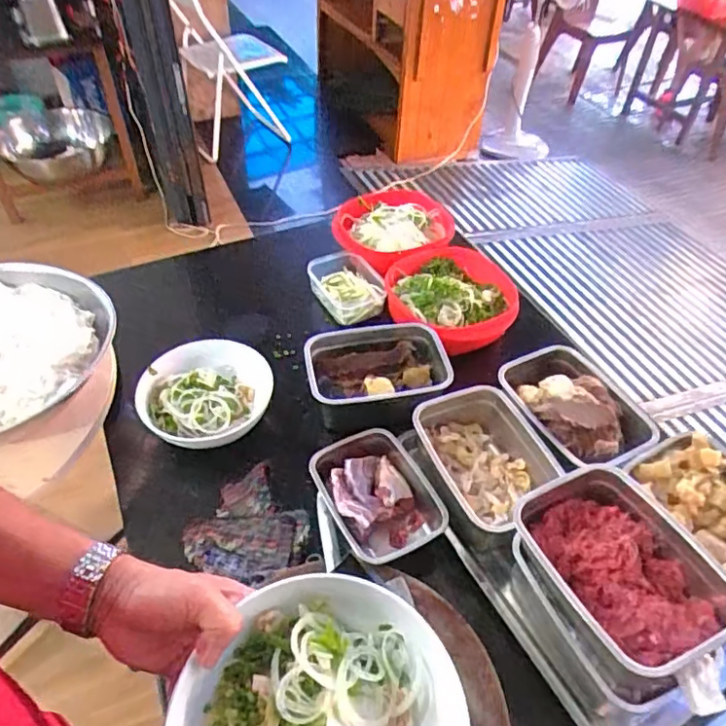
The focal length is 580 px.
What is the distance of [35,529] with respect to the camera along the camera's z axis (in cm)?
42.7

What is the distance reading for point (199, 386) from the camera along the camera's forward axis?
84.1cm

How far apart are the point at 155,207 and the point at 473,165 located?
1.368 metres

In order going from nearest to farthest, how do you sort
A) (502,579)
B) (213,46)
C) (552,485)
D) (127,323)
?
1. (552,485)
2. (502,579)
3. (127,323)
4. (213,46)

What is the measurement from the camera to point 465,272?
1066mm

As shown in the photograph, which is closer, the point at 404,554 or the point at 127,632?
the point at 127,632

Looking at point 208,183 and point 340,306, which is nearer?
point 340,306

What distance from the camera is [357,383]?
2.967 ft

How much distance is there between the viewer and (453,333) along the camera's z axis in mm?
919

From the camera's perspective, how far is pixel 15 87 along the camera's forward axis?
1.995 metres

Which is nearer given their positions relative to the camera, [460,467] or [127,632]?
[127,632]

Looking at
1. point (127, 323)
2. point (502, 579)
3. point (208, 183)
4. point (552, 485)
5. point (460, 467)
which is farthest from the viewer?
point (208, 183)

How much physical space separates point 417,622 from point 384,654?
1.37 inches

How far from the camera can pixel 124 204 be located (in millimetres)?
2104

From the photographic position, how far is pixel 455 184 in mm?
2511

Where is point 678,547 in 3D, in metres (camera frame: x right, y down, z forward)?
(0.337, 0.197, 0.621)

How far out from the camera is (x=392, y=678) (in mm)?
423

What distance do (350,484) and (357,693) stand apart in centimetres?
37.4

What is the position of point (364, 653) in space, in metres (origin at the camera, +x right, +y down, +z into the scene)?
(0.001, 0.212, 0.424)

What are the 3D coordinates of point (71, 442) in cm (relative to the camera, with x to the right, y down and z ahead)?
(-40.7, 11.1, 81.2)

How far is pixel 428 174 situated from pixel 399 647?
2.223m

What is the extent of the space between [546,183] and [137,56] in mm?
1741

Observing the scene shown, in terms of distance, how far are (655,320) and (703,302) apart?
396mm
